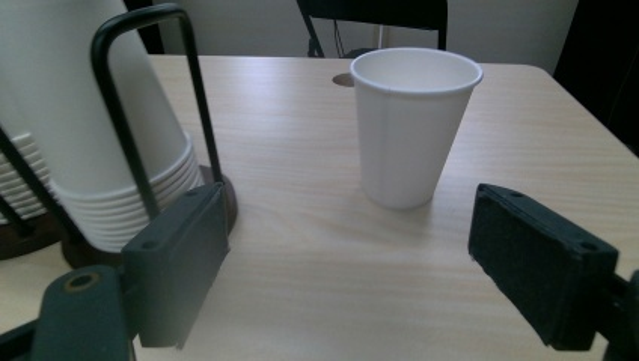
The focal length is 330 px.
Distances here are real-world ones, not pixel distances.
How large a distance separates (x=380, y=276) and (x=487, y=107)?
256mm

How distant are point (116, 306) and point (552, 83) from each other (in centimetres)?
48.9

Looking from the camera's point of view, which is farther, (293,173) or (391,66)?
(293,173)

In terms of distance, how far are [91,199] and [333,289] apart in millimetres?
133

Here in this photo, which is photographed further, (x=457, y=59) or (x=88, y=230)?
(x=457, y=59)

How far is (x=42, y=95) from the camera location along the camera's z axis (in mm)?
136

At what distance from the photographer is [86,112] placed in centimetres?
14.3

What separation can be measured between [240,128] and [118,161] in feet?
0.57

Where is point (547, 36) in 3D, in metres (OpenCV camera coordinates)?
(0.958, -0.600, 1.359)

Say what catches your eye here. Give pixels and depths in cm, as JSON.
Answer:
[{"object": "single upright white paper cup", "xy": [413, 125], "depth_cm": 17.9}]

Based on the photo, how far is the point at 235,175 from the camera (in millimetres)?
265

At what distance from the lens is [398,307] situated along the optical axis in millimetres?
168

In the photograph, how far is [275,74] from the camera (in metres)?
0.45

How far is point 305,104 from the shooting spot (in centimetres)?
36.5

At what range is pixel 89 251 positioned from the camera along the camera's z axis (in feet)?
0.62

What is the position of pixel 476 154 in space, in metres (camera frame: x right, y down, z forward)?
(0.134, -0.022, 0.278)

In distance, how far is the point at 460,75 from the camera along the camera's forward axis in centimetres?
20.5

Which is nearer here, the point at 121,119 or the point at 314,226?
the point at 121,119
